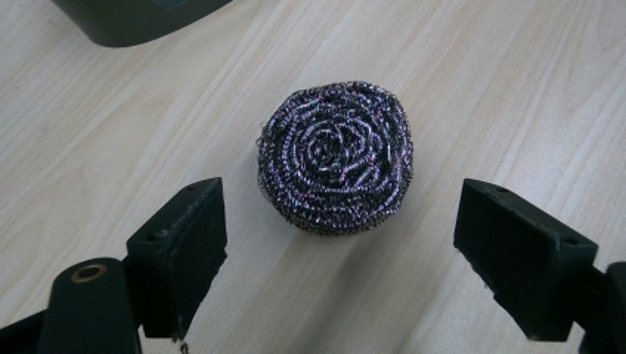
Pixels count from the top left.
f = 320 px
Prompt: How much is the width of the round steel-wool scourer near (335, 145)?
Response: Probably around 5.3 cm.

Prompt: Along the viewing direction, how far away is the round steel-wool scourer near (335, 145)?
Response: It's 10.7 cm away.

